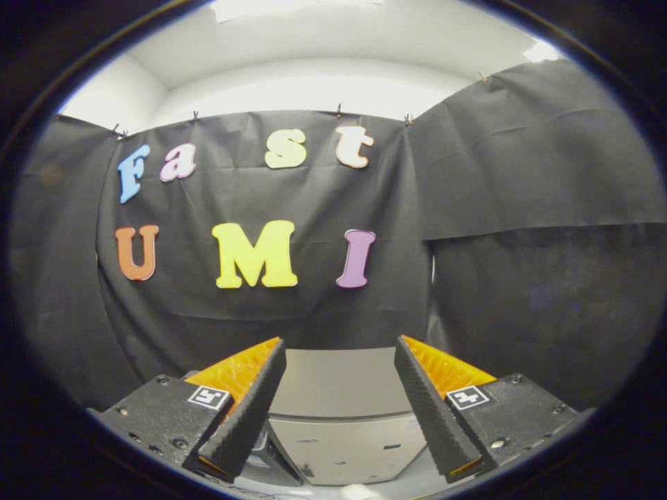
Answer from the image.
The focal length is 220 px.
- Tell me how far it is between pixel (520, 155) and pixel (357, 203). [cm] Answer in a sentence.
- The distance from pixel (520, 155) to pixel (357, 203) is 71 centimeters.
- Need depth of pixel (305, 162) from the camera. [cm] Answer in a sentence.
- The image puts pixel (305, 162) at a depth of 91 centimeters.
- 70 centimeters: is pixel (357, 203) farther than that from the camera?
- yes
- Would pixel (520, 155) be farther from the viewpoint than pixel (401, 227)?
- no
- Pixel (305, 162) is how far from pixel (445, 112)? [cm] Answer in a sentence.
- The distance from pixel (445, 112) to pixel (305, 162) is 72 centimeters.
